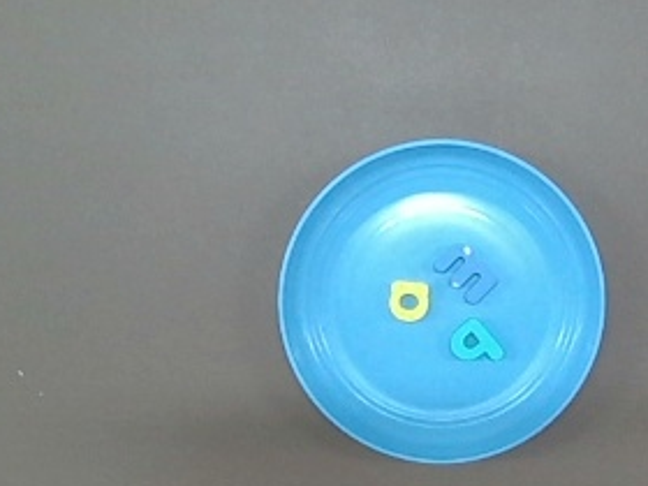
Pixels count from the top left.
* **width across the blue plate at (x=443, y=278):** 7.7 in
